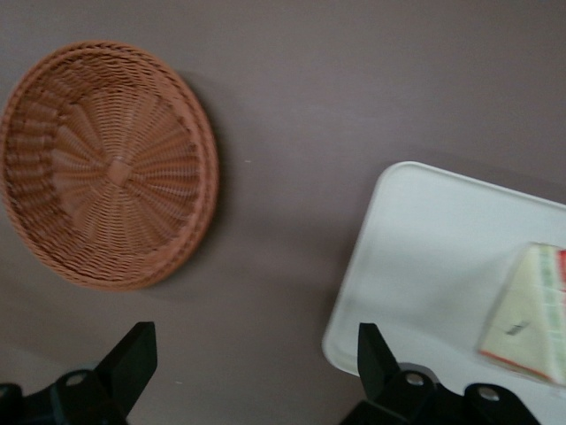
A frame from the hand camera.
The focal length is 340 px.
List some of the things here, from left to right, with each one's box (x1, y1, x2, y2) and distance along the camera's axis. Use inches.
- brown wicker basket: [0, 42, 218, 290], 17.6 in
- white plastic tray: [323, 162, 566, 425], 15.4 in

